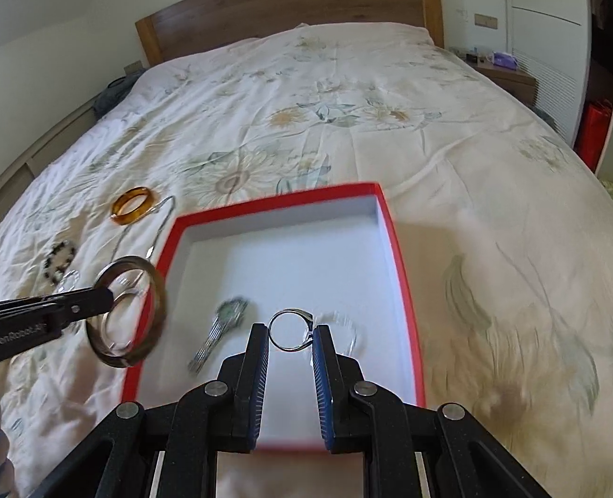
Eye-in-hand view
- what's the real distance point x=360, y=349 to point x=442, y=78
- 0.747 m
- what's the real distance point x=428, y=106 to point x=205, y=327
- 0.512 m
- what's the real distance point x=173, y=301 to point x=387, y=115
- 0.425 m
- Looking at this photo, what's the depth of point x=173, y=301?
- 0.253 m
- Compared to point x=387, y=115, how much farther from the lens is point x=442, y=78?
- 0.174 m
- i need the depth for point x=428, y=106
- 0.461 m
